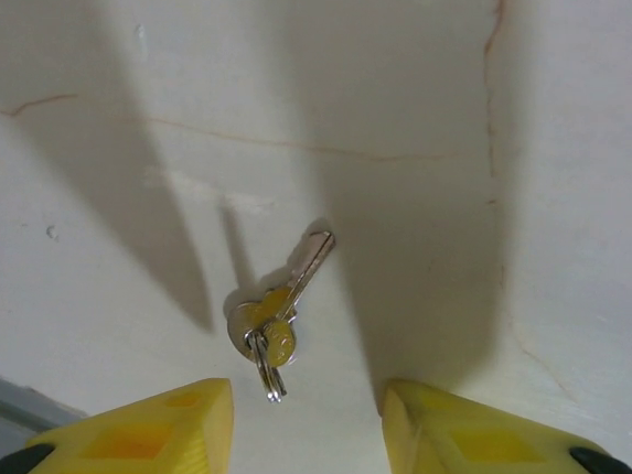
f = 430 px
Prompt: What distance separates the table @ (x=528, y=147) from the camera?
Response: 69 mm or so.

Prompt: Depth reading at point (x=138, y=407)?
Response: 75 mm or so.

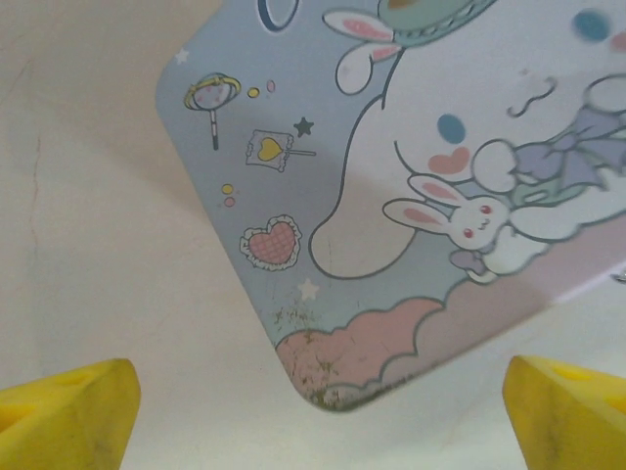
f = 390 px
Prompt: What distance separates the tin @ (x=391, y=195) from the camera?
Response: 98 mm or so.

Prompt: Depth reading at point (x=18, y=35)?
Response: 317 mm or so.

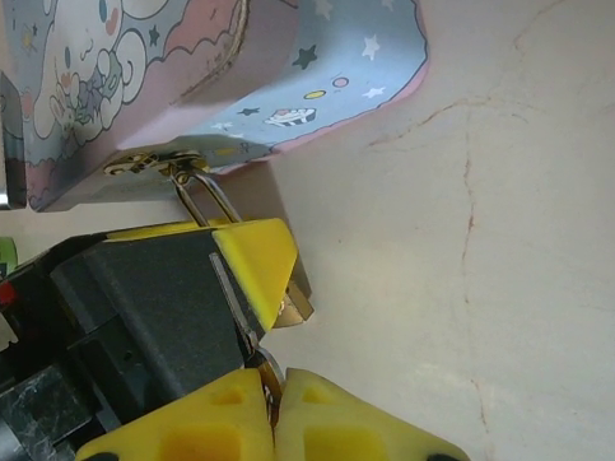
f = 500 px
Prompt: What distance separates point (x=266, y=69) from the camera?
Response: 116 mm or so.

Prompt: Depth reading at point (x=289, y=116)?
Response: 156 mm or so.

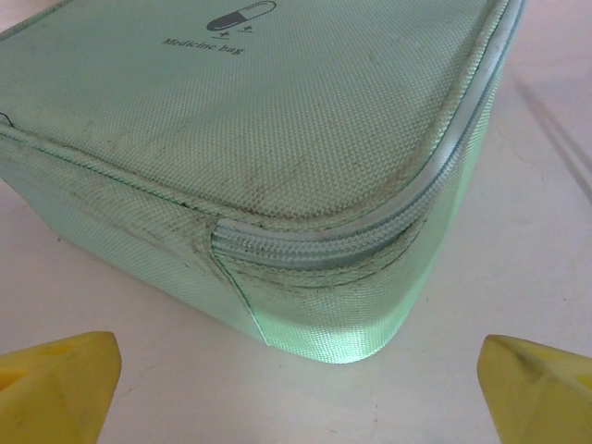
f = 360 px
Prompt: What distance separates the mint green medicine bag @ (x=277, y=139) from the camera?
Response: 112 mm or so.

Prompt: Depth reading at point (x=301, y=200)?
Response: 94 mm or so.

